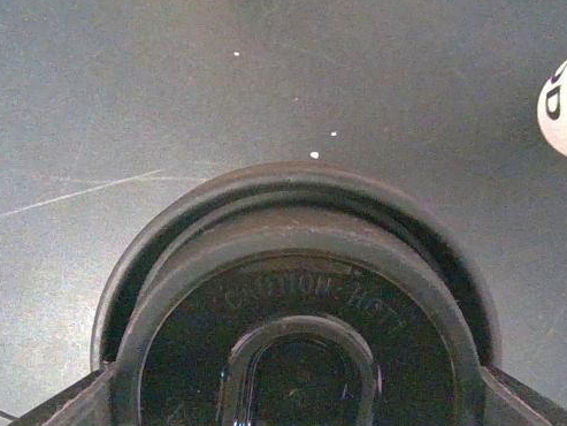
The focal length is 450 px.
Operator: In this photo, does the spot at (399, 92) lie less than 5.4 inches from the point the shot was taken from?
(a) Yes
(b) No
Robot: b
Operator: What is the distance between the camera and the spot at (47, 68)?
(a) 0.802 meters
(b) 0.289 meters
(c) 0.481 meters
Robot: b
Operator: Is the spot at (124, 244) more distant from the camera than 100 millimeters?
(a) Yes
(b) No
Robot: a
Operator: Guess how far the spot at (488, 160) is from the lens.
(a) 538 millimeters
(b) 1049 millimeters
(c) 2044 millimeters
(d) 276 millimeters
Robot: d
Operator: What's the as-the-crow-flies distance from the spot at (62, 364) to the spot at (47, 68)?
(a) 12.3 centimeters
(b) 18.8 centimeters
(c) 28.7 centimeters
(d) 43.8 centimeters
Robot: b
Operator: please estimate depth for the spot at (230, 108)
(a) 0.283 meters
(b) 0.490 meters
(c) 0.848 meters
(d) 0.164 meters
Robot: a
